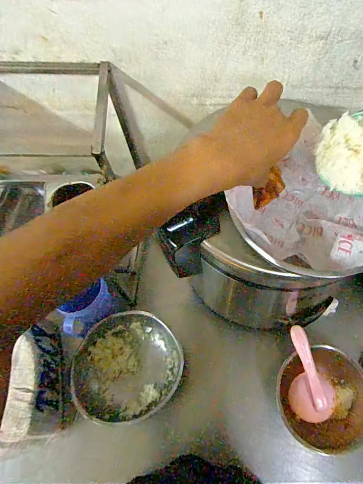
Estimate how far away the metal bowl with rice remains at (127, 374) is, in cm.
65.3
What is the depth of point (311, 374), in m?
0.60
